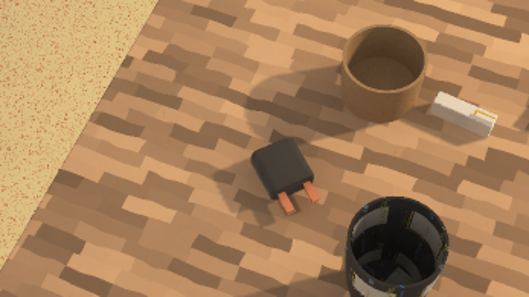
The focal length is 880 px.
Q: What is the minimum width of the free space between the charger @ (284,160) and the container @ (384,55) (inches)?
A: 2.4 inches
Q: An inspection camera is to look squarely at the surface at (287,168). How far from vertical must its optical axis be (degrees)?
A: 0 degrees
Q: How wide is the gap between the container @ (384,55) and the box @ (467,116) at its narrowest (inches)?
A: 0.5 inches
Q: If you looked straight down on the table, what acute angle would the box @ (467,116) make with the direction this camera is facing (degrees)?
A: 60 degrees
